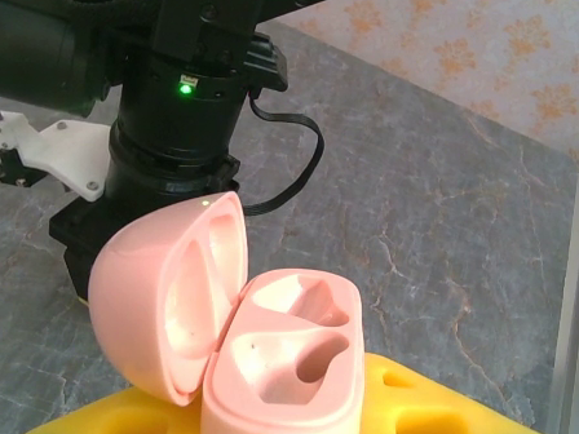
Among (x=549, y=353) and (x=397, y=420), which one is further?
(x=549, y=353)

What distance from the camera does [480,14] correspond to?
649mm

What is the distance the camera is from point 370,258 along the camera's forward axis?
43.6 cm

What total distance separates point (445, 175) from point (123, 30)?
0.424 metres

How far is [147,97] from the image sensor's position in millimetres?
217

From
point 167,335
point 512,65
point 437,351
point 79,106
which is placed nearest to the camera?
point 167,335

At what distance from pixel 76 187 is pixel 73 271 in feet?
0.164

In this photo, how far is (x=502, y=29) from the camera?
646mm

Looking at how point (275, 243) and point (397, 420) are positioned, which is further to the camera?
point (275, 243)

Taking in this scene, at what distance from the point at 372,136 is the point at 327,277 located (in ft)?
1.626

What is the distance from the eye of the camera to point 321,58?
0.674m

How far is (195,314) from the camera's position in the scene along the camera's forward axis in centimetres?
7.4

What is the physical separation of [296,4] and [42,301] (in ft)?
0.865

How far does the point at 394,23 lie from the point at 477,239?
367 mm

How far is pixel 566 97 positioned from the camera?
656 mm

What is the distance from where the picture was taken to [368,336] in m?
0.380

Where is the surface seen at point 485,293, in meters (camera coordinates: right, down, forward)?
(0.167, 0.065, 0.439)

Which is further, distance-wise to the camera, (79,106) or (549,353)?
(549,353)

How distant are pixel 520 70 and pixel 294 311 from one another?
67.9cm

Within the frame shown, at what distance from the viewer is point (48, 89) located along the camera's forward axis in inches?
8.09

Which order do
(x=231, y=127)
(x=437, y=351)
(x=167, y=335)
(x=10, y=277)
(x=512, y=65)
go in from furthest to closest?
(x=512, y=65) → (x=437, y=351) → (x=10, y=277) → (x=231, y=127) → (x=167, y=335)

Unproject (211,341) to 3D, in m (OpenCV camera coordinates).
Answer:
(-0.011, 0.018, 0.074)

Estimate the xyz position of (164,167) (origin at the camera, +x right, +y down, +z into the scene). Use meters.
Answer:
(-0.060, -0.024, 0.241)
